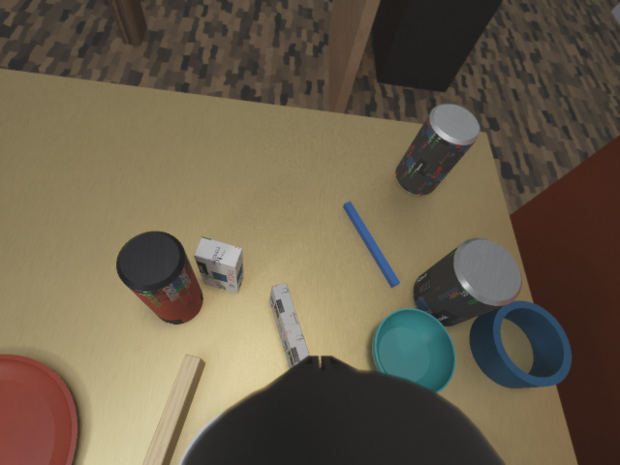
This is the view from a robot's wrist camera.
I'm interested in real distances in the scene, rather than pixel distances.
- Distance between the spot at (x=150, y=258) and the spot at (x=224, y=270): 8.3 centimetres
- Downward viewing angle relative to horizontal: 62 degrees
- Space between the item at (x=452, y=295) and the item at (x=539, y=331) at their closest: 1.4 centimetres
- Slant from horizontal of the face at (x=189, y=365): 0 degrees
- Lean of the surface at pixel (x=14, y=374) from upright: 74 degrees
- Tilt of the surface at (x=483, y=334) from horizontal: 90 degrees
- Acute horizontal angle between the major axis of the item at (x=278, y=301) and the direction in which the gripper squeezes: 71 degrees
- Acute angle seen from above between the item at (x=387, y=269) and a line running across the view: 63 degrees
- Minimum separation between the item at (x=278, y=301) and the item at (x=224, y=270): 3.7 centimetres
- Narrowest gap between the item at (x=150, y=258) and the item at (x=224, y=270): 0.7 centimetres
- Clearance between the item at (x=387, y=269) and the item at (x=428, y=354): 3.8 centimetres
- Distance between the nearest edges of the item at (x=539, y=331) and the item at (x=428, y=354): 4.3 centimetres
